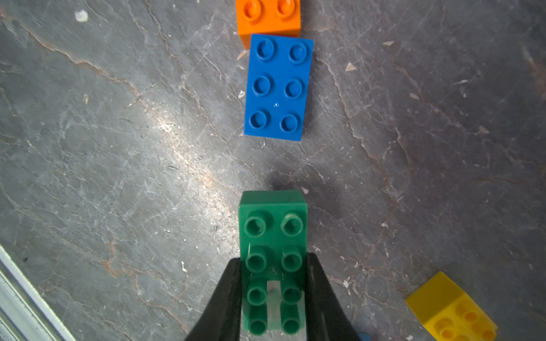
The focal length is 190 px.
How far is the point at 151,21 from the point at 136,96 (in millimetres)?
43

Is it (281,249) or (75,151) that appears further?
(75,151)

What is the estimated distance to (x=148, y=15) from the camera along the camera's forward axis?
4.53 inches

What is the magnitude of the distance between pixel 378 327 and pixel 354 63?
175 millimetres

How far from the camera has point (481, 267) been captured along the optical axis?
0.430 ft

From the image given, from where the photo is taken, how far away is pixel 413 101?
0.116 meters

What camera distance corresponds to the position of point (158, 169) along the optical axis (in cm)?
13.0

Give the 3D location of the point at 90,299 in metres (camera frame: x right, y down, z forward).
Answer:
(-0.139, 0.098, 0.149)

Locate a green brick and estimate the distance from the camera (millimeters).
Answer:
[273,254], 86 millimeters

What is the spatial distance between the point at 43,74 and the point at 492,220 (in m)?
0.306

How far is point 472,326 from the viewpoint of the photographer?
0.381ft

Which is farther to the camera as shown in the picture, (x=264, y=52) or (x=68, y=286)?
(x=68, y=286)

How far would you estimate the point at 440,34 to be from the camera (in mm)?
110

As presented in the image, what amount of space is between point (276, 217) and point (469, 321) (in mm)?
137

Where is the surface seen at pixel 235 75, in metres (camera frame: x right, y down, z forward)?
(-0.020, -0.052, 0.118)

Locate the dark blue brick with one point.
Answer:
[277, 85]

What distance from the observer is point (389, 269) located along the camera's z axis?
134 millimetres

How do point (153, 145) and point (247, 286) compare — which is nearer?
point (247, 286)

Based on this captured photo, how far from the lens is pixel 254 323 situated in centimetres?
8.6
